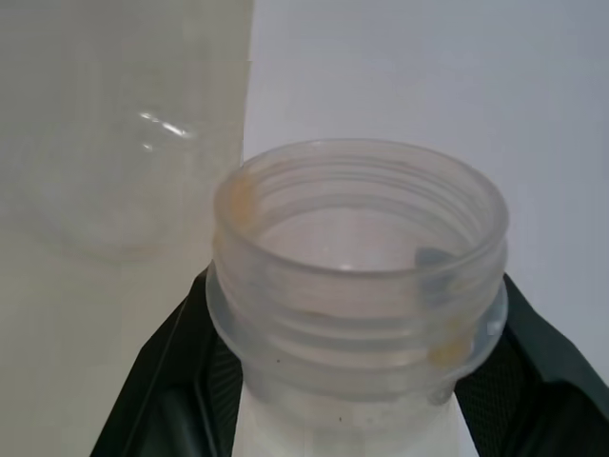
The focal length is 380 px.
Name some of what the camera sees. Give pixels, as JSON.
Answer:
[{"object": "clear plastic jar", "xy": [356, 276]}]

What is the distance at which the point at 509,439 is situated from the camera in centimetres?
6.6

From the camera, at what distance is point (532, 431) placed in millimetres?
63

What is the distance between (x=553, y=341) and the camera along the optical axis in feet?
0.207

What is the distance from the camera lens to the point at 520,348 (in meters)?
0.062

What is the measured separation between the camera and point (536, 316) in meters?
0.067

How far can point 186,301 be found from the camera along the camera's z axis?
0.221 feet

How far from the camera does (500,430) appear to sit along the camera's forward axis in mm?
66
